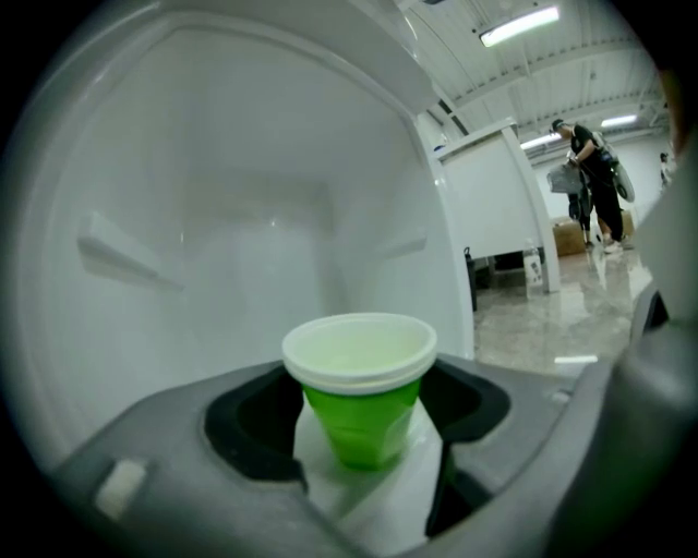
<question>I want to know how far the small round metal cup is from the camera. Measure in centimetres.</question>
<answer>I can't spot any small round metal cup.</answer>
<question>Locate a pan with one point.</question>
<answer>I can't see the pan here.</answer>
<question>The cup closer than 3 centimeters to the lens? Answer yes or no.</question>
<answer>no</answer>
